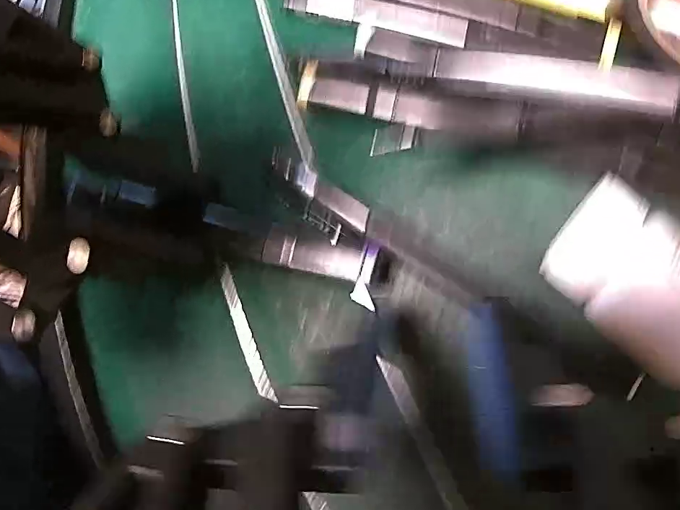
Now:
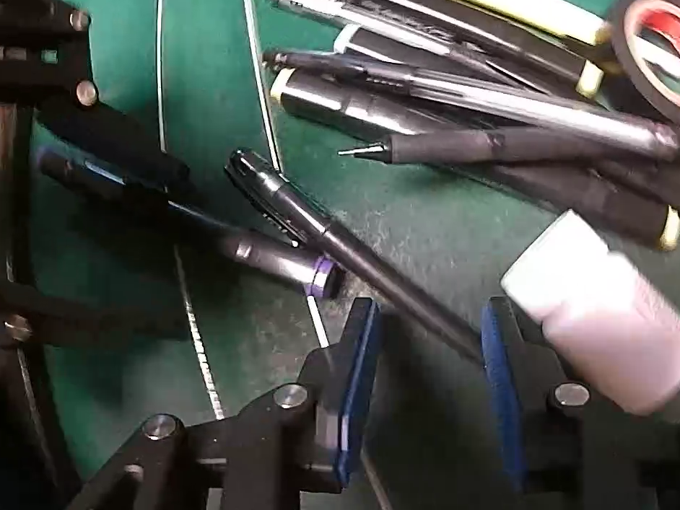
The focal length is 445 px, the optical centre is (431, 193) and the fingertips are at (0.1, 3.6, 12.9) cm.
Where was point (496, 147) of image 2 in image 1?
[523, 133]
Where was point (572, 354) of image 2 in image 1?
[619, 331]
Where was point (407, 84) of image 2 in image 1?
[429, 80]
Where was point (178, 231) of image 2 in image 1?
[218, 242]
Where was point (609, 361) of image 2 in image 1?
[655, 334]
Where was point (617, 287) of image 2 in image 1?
[653, 261]
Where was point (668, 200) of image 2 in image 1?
out of view
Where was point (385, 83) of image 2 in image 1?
[407, 81]
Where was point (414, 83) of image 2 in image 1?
[436, 78]
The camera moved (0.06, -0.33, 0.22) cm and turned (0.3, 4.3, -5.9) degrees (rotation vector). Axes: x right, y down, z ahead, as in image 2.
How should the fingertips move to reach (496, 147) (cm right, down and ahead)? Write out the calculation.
Match in image 1: (523, 133)
Lens distortion: small
Corrected for the turn = (523, 133) rotated by (-0.3, -4.3, 5.9) degrees = (494, 144)
Parallax in y = 144 - 147 = -3 px, too small to triangulate
Depth ≈ 13.7 cm
Right of the camera = (x - centre x) · depth / focal length = (496 - 431) · 13.7 / 445 = 2.0 cm
Down from the camera = (y - centre y) · depth / focal length = (147 - 193) · 13.7 / 445 = -1.4 cm
Offset = (right, down, depth) - fingertips = (2.0, -1.4, 13.7) - (0.1, 3.6, 12.9) = (1.9, -5.0, 0.8) cm
Between the fingers? no
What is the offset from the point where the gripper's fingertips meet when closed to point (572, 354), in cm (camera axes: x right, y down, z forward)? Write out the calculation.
Match in image 1: (619, 331)
Lens distortion: too large to triangulate
Depth ≈ 11.9 cm
Right of the camera ≈ 4.1 cm
Down from the camera ≈ 4.7 cm
Offset = (right, down, depth) - fingertips = (4.1, 4.7, 11.9) - (0.1, 3.6, 12.9) = (4.0, 1.1, -1.0) cm
Between the fingers? maybe
